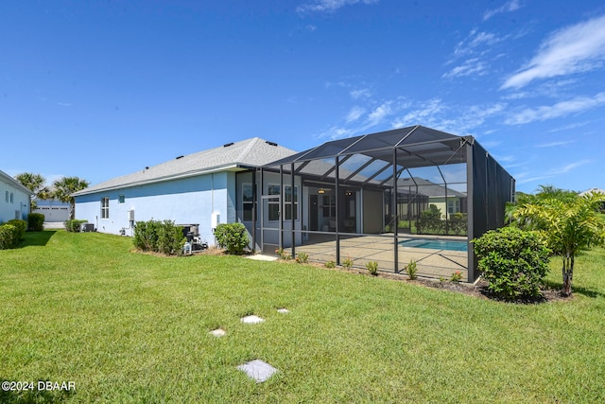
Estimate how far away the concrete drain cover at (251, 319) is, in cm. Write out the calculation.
Edges: (240, 319), (264, 319)
Physical size ≈ 32.3 cm
Size in the image = 264 - 240 = 24 px
Focal length ≈ 290 px
Distance = focal length × physical size / size in the image = 290 × 32.3 / 24 = 390.3 cm
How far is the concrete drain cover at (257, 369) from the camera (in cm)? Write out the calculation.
Edges: (238, 367), (277, 370)
Physical size ≈ 36.0 cm
Size in the image = √((277 - 238)² + (370 - 367)²) = 39 px
Distance = focal length × physical size / size in the image = 290 × 36.0 / 39 = 267.7 cm
